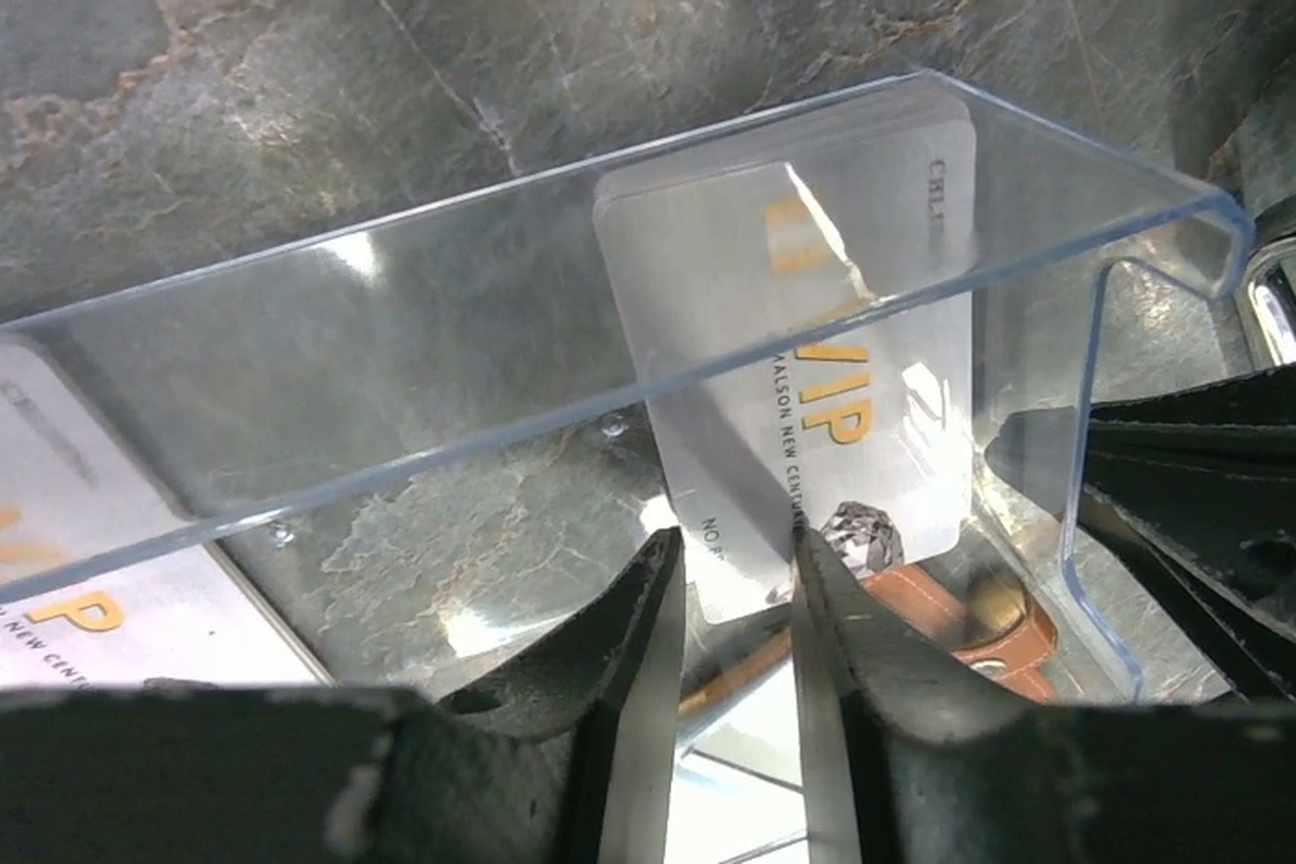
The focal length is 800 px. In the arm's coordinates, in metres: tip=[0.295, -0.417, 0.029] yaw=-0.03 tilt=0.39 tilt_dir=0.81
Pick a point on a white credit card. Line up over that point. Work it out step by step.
White credit card: at (753, 249)
Where the gripper would land: (735, 544)
Error right in the picture ≈ 0.003 m
Error up in the picture ≈ 0.057 m
Picture right, in the arm's axes = (cos(yaw), sin(yaw)) = (cos(-0.03), sin(-0.03)) = (1.000, -0.030)
Picture up, in the arm's axes = (-sin(yaw), cos(yaw)) = (0.030, 1.000)
Move = error right × picture right + error up × picture up = 0.003 × (1.000, -0.030) + 0.057 × (0.030, 1.000) = (0.005, 0.057) m
New position = tip + move = (0.295, -0.417) + (0.005, 0.057) = (0.300, -0.360) m
Distance to move = √(0.005² + 0.057²) = 0.057 m
Lined up already (within 0.02 m)? 0.057 ≥ 0.02, so no
